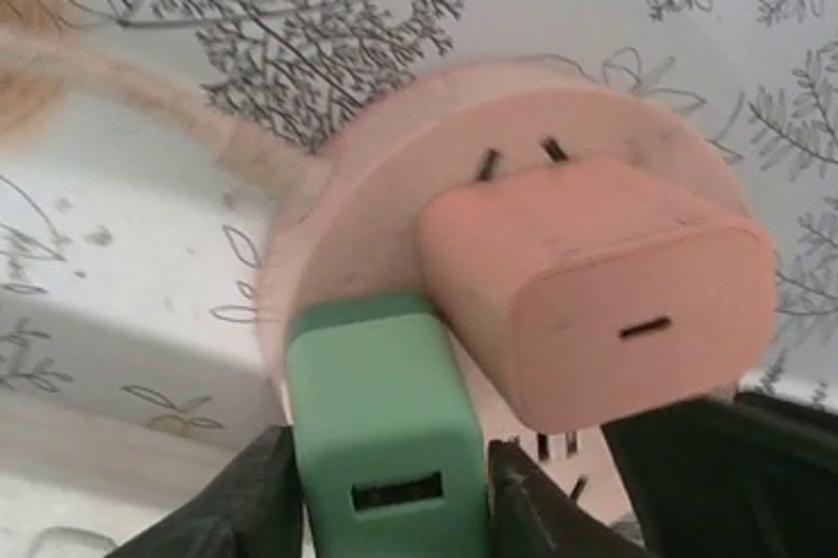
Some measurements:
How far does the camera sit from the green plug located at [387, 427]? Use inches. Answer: I'd estimate 4.8in.
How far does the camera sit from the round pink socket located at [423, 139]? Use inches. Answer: I'd estimate 6.0in.
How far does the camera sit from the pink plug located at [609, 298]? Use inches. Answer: I'd estimate 4.8in.
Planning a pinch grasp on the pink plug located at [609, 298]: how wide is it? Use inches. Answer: Approximately 1.9in.
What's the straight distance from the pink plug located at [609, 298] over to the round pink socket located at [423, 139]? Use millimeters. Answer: It's about 47mm.
